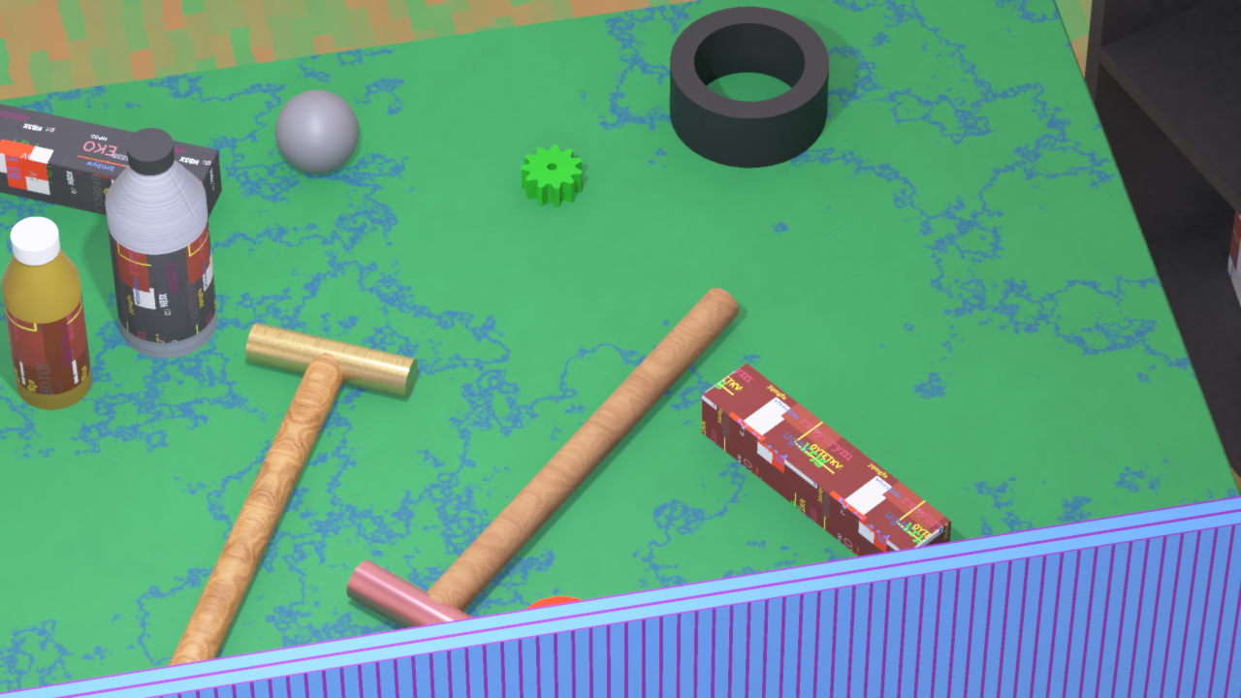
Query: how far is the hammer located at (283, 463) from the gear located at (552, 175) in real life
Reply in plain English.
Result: I'd say 0.31 metres.
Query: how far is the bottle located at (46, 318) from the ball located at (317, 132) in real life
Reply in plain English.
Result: I'd say 0.27 metres.
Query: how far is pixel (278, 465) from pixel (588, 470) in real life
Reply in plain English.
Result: I'd say 0.20 metres.
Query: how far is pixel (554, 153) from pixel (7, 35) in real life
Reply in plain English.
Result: I'd say 1.39 metres.
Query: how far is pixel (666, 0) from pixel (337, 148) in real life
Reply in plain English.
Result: I'd say 1.35 metres.
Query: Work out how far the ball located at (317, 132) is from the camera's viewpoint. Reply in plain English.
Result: Around 3.29 metres.
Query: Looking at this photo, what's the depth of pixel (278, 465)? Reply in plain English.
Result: Somewhere near 3.13 metres.
